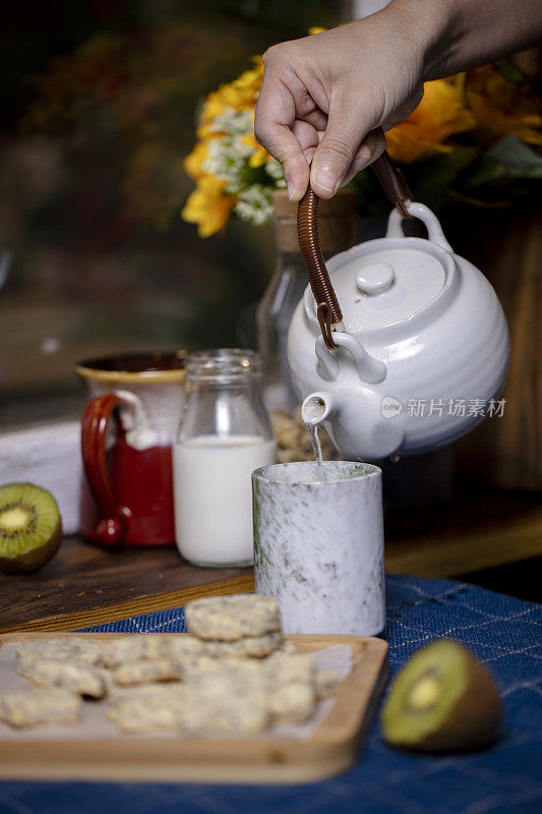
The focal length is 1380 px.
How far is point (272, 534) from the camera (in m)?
0.724
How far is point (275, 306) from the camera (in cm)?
96.2
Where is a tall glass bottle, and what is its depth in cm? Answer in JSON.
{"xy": [295, 285], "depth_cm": 95.2}
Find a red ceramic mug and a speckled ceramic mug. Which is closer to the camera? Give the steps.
Red ceramic mug: at (130, 447), depth ≈ 91.8 cm
Speckled ceramic mug: at (321, 546), depth ≈ 71.3 cm
Compare the depths: 71.3 < 91.8
Closer: speckled ceramic mug
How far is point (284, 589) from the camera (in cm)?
72.1
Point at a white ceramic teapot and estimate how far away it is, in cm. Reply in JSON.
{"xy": [402, 345], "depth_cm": 75.3}
